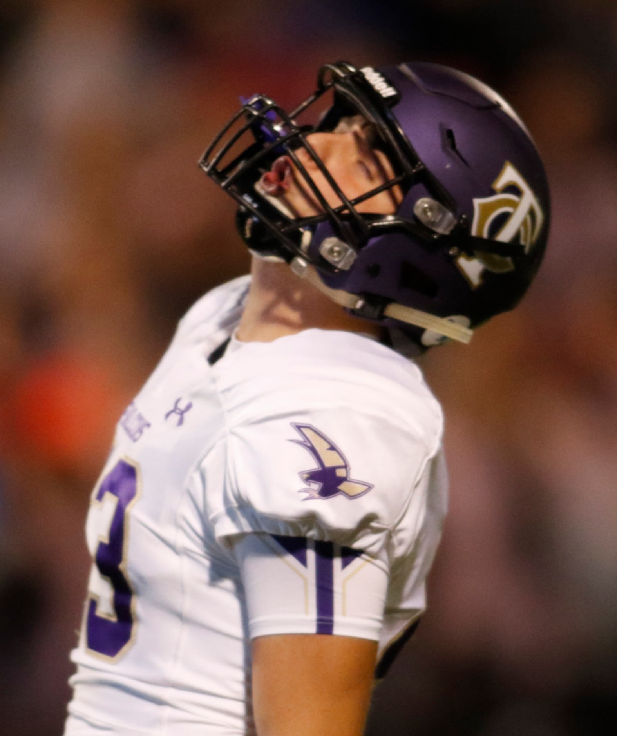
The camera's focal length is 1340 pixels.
Q1. Could you estimate how far the purple football helmet at (438, 209) is from the camera (cm)?
A1. Estimated at 133.8cm.

Q2. What is the distance between the camera and the purple jersey number at (110, 563) (cm)?
A2. The purple jersey number at (110, 563) sits about 132.7cm away.

Q3. In this picture, how far from the camera is the jersey sleeve at (319, 477) (cm)?
A3. It's 116.8cm away.

Q4. Of point (268, 575) and point (482, 184), which sits deeper in the scene?
A4. I think point (482, 184).

Q5. Find the depth of point (377, 531). Use cm.
A5. Roughly 118.1cm from the viewpoint.

Q6. For the log: distance between the purple football helmet at (438, 209) and the jersey sleeve at (319, 477) (cm)?
A6. roughly 32.8cm

Q7. Estimate how far point (268, 575) lies from the purple jersey number at (110, 563) in the physical scene. Use cm.
A7. Close to 22.5cm.

Q8. What's the range from the camera to point (373, 570) (cm)?
A8. It's roughly 118.2cm from the lens.

